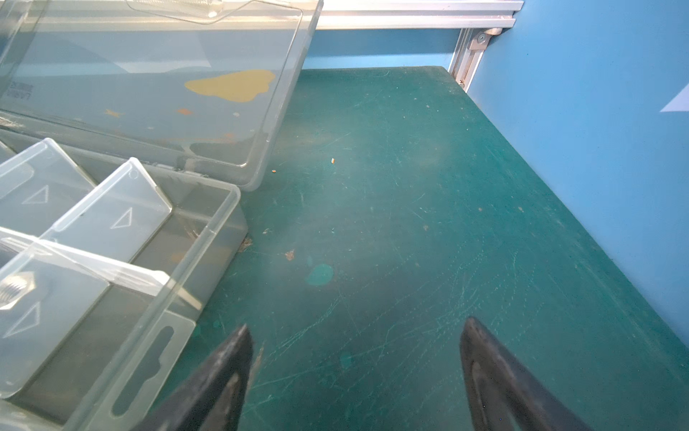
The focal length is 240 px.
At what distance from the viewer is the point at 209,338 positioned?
0.495ft

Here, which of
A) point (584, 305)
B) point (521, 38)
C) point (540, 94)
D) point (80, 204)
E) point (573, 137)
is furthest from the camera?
point (521, 38)

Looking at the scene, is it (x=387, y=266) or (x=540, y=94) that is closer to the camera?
(x=387, y=266)

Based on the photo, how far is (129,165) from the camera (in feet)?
0.530

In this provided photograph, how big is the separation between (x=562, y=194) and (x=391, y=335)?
9.81 inches

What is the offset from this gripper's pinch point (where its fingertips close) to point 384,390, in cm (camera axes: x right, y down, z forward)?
(2.4, 4.8, 4.5)

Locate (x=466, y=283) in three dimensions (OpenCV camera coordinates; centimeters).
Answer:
(9.4, 5.3, 18.3)

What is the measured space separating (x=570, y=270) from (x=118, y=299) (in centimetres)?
33.5

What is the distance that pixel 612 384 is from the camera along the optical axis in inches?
5.82

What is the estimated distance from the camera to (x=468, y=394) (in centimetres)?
8.3

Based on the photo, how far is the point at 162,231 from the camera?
0.632ft

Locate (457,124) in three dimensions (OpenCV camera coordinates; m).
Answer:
(0.149, -0.102, 0.317)

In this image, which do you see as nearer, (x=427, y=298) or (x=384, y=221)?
(x=427, y=298)

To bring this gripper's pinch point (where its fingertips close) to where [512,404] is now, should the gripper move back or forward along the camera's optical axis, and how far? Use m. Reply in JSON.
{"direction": "back", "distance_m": 0.026}

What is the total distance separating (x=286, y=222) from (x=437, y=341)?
139 mm

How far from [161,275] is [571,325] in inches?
10.23

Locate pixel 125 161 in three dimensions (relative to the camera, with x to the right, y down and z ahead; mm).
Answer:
(-157, -31, 174)

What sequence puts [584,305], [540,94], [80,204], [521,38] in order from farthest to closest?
[521,38], [540,94], [584,305], [80,204]

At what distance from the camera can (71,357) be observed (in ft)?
0.458

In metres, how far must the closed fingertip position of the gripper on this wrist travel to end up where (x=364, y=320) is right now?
0.072

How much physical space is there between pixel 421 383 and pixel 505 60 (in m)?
0.394

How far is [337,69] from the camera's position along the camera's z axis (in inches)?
15.65

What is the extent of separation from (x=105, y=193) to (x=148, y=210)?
0.031 metres

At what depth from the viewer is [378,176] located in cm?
24.7

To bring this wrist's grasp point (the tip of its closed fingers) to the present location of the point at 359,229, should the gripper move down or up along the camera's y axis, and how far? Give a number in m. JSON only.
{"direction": "up", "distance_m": 0.033}

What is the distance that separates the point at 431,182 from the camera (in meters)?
0.246

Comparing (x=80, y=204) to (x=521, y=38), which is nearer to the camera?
(x=80, y=204)
